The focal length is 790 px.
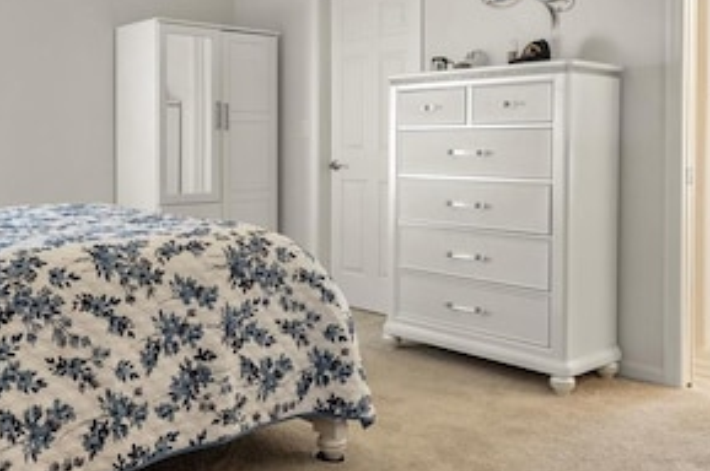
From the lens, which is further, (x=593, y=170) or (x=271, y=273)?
(x=593, y=170)

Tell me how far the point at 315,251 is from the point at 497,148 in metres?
2.00

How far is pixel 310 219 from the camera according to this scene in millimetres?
5423

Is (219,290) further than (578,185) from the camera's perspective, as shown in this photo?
No

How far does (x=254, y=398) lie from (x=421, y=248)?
1714 mm

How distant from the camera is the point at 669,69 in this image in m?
3.67

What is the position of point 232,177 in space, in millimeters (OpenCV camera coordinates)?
(-836, -392, 5240)

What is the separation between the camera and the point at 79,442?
7.01 feet

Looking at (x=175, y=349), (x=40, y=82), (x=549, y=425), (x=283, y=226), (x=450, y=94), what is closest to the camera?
(x=175, y=349)

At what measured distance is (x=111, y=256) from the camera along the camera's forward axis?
7.43 ft

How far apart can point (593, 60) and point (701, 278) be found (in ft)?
4.54

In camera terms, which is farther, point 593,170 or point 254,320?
point 593,170

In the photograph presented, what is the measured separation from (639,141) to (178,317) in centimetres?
242

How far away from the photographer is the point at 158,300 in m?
2.35

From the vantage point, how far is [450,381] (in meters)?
3.75

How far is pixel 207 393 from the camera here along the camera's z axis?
245 centimetres

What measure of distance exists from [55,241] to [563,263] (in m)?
2.21

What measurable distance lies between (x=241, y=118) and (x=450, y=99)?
1.85 m

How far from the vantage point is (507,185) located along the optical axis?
3.72 metres

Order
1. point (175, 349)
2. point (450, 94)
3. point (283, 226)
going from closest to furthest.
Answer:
point (175, 349)
point (450, 94)
point (283, 226)

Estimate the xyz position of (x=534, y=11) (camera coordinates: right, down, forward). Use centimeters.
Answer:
(90, -116, 409)

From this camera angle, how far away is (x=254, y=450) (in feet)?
9.41

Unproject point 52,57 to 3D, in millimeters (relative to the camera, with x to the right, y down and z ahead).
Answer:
(-1899, -1114, 4669)
